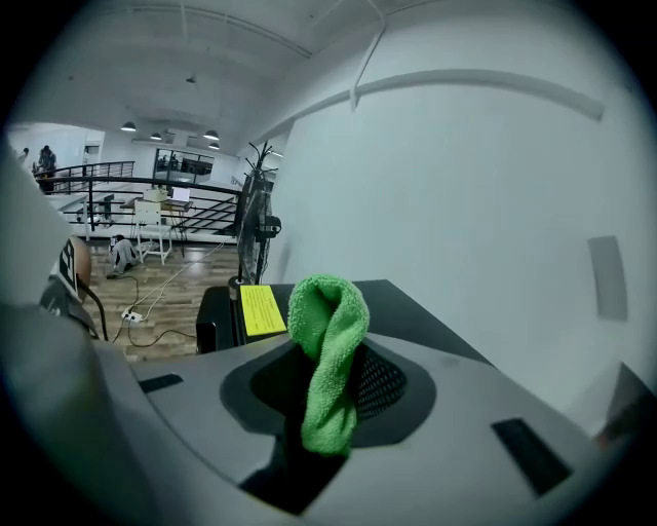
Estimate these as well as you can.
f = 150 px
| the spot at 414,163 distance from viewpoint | 53.7 centimeters |
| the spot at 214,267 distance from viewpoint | 202.8 centimeters |
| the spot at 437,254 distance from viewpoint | 48.8 centimeters |
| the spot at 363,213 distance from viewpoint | 73.7 centimeters |
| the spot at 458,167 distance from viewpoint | 41.2 centimeters |
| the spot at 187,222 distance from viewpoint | 250.5 centimeters |
